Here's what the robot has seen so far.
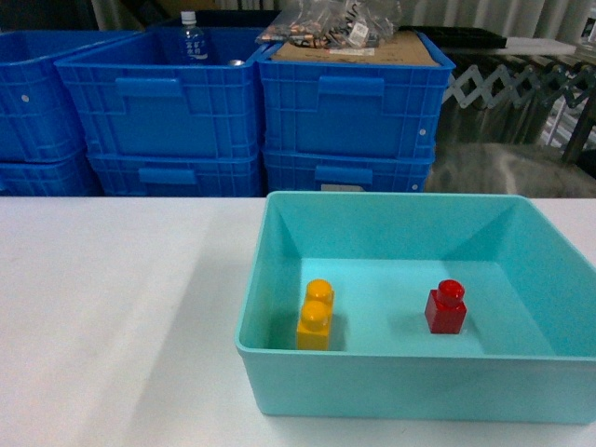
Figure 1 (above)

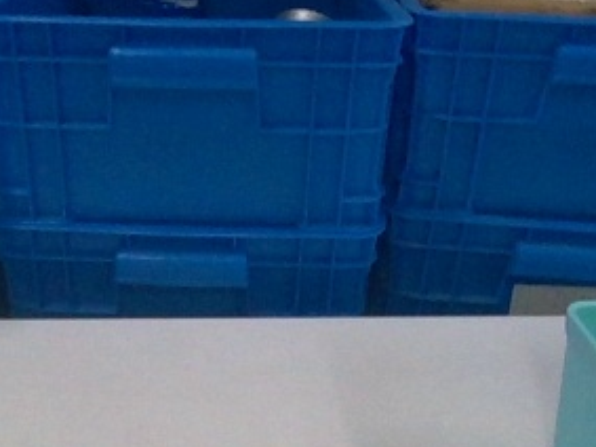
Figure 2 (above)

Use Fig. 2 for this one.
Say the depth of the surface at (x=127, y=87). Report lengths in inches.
23.4 in.
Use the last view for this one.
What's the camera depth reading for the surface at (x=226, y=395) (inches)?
21.2 in.
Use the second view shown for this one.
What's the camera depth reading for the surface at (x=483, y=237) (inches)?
27.7 in.
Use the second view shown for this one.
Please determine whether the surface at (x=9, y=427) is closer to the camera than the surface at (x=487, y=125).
Yes.
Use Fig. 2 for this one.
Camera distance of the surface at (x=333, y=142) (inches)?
25.0 in.
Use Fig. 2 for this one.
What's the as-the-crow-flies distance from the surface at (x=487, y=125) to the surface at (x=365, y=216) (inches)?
4.5 in.
